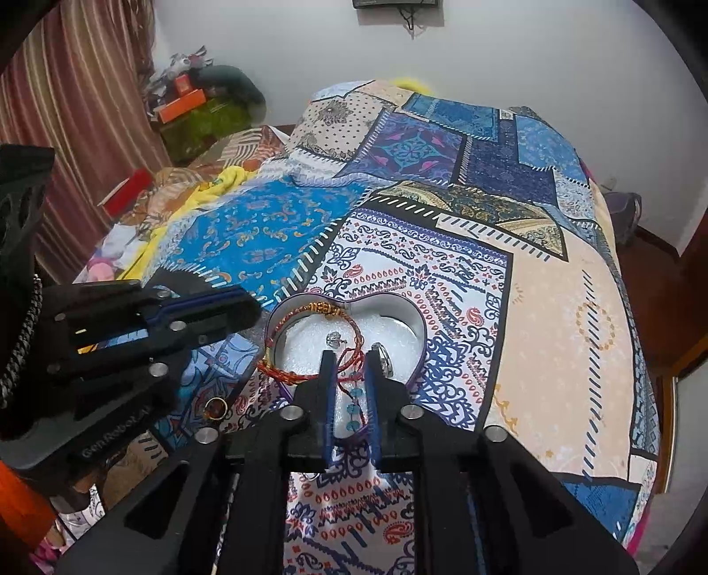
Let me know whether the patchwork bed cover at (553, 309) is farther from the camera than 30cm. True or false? False.
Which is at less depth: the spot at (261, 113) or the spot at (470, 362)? The spot at (470, 362).
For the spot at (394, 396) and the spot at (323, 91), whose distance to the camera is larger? The spot at (323, 91).
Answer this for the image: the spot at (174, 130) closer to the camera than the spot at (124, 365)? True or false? False.
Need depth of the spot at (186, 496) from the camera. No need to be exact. 4cm.
